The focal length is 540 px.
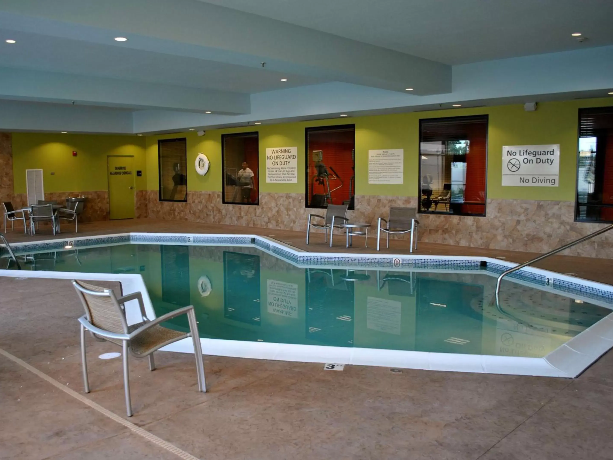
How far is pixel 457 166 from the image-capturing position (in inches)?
398

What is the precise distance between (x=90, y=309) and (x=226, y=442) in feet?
3.92

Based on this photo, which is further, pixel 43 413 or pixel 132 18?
pixel 132 18

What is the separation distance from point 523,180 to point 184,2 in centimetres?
644

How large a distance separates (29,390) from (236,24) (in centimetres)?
418

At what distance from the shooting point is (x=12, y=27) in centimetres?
483

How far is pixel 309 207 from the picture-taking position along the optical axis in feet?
41.1

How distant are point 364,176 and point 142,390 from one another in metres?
8.66

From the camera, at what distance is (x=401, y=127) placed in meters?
10.7

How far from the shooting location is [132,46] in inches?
220

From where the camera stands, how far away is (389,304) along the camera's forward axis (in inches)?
259

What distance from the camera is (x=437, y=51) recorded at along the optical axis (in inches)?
308

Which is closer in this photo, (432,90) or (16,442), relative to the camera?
(16,442)

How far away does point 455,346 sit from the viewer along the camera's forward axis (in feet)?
16.3

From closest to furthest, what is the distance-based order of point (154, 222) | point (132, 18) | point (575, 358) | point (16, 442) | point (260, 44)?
1. point (16, 442)
2. point (575, 358)
3. point (132, 18)
4. point (260, 44)
5. point (154, 222)

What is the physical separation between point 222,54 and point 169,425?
4.37 meters

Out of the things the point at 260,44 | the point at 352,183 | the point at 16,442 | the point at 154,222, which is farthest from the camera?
the point at 154,222

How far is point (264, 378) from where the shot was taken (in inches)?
138

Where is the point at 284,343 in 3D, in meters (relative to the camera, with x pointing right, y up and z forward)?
(-0.19, -0.97, 4.60)

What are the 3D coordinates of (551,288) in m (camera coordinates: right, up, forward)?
(3.22, -0.77, 7.13)

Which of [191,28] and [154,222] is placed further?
[154,222]

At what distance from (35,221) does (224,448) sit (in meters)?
12.0

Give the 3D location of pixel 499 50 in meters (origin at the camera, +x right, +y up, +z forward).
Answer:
(2.79, 2.59, 7.83)
